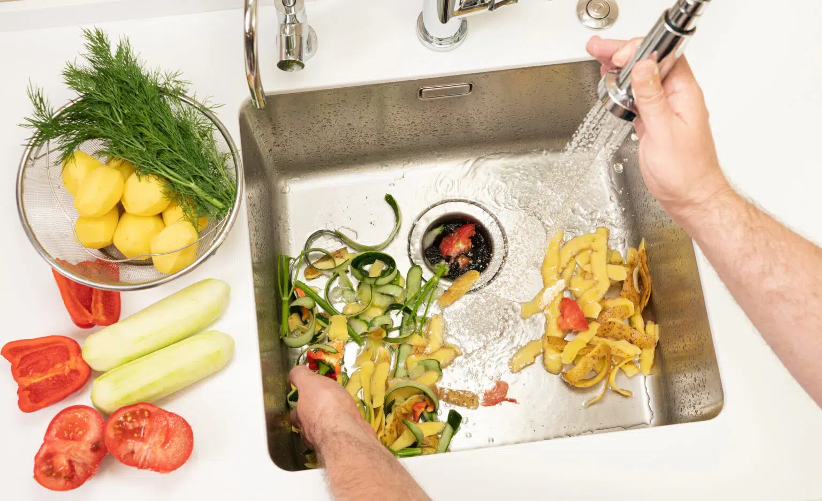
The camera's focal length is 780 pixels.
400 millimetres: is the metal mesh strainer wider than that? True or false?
false

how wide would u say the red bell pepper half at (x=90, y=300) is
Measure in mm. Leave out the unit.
66

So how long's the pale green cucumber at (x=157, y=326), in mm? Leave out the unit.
155

